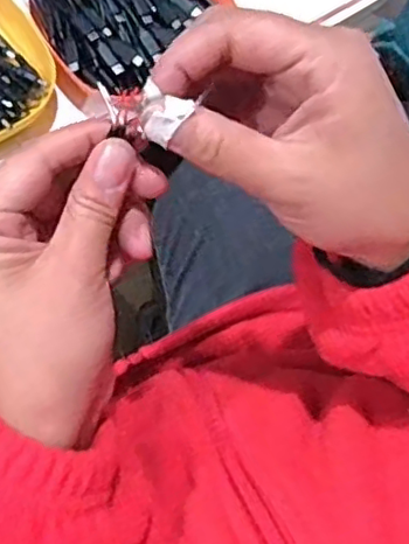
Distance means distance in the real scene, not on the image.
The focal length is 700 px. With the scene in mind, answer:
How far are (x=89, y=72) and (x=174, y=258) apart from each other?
6.70 inches

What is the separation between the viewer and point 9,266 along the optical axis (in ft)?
0.83

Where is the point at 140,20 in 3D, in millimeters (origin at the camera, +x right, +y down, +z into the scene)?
(-47, -181, 496)

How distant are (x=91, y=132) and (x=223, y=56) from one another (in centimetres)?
5.6

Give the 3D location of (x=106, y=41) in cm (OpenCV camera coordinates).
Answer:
(-6.8, -16.1, 47.7)

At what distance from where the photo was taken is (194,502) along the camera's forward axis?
0.31 m

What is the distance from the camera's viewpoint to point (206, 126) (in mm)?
255

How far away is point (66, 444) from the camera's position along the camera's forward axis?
25.3 cm

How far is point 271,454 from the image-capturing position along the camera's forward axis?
0.33m

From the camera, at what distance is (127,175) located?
26.9 centimetres

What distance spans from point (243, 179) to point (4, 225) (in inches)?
3.53

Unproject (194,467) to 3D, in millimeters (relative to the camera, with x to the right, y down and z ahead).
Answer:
(-6, 91, 335)

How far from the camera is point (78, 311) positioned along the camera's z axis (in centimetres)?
25.6

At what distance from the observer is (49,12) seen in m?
0.48

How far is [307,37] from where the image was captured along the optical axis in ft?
0.82
